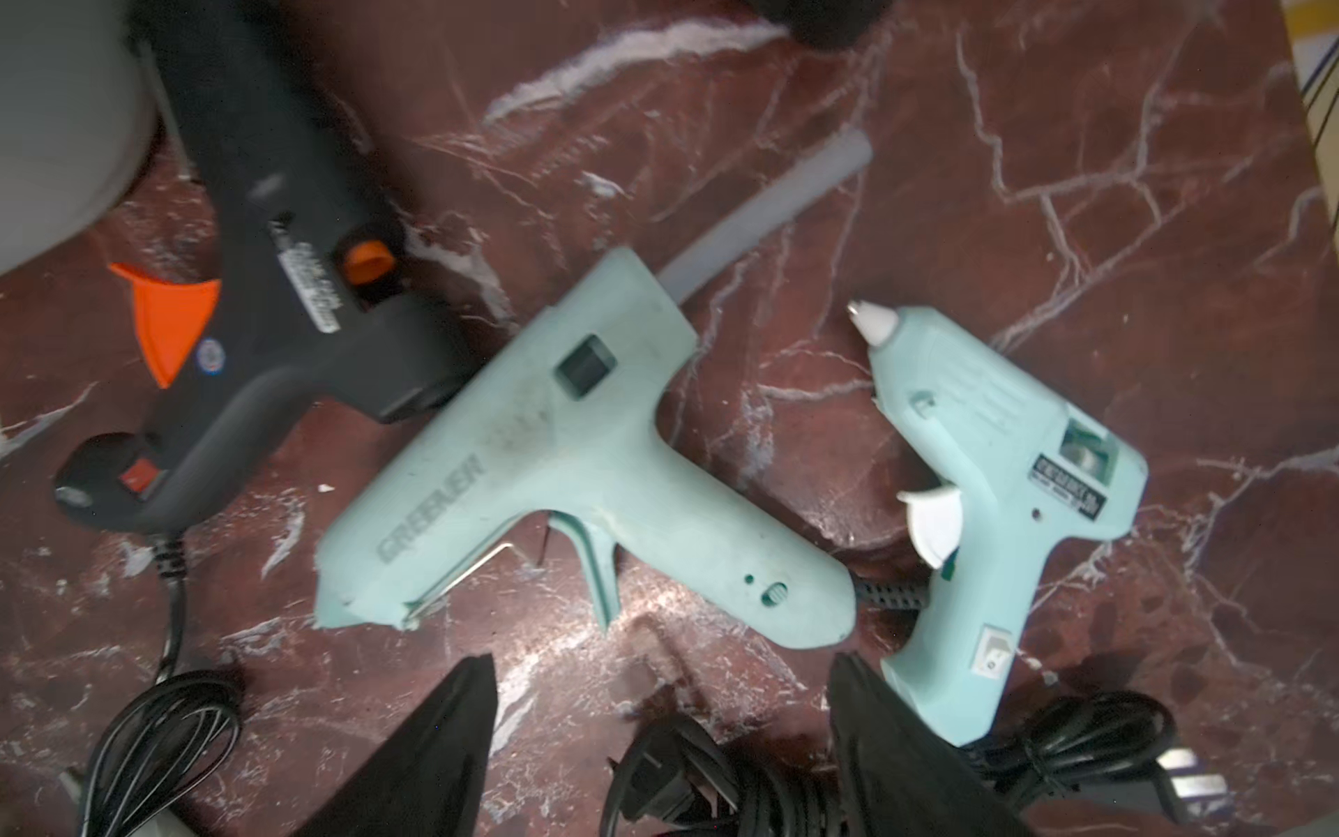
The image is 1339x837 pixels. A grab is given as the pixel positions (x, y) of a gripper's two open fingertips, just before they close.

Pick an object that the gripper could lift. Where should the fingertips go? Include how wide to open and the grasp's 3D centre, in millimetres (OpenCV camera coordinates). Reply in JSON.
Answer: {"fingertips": [[698, 617], [736, 439]], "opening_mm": 68, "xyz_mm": [22, 42, 178]}

